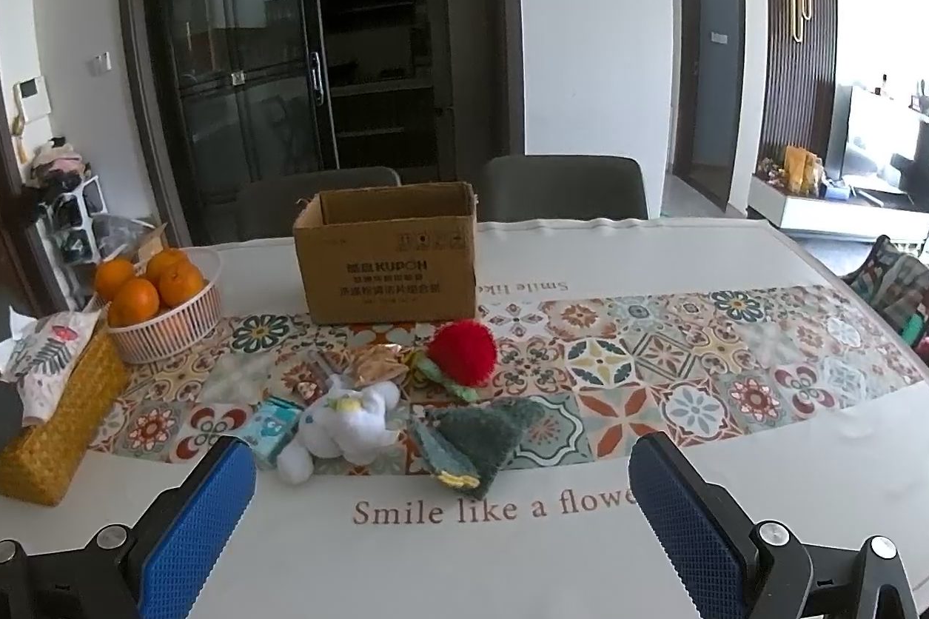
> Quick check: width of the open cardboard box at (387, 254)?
22.9 cm
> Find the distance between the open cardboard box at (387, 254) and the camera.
56.2 cm
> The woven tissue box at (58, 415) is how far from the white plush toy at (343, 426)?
36.3 cm
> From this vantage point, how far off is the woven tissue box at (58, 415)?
38.6 cm
